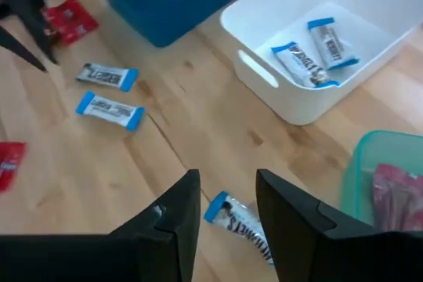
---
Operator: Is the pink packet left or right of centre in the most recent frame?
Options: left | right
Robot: right
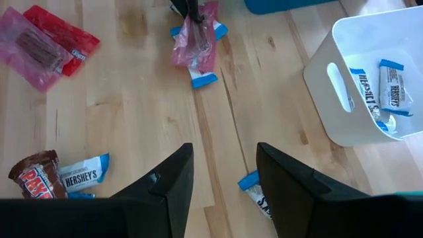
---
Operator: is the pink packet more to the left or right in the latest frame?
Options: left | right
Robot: left
